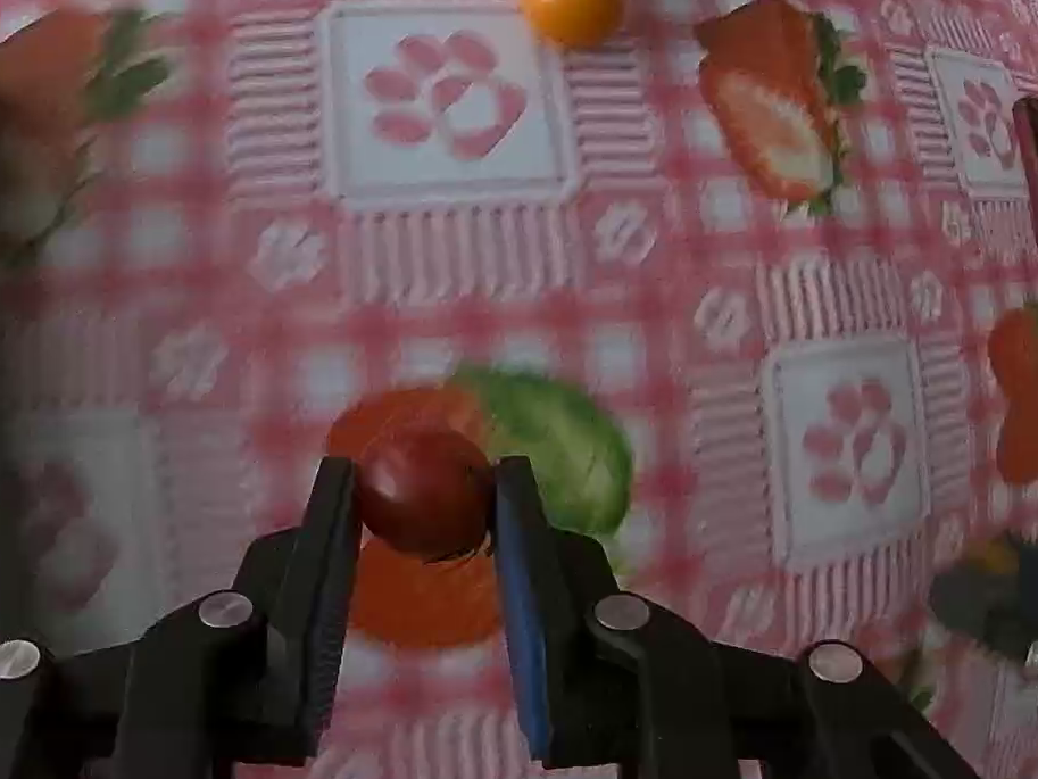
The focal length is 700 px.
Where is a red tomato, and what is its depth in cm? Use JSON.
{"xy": [422, 482], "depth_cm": 10.7}
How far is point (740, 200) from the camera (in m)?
0.217
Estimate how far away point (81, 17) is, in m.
0.203
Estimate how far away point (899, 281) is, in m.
0.220
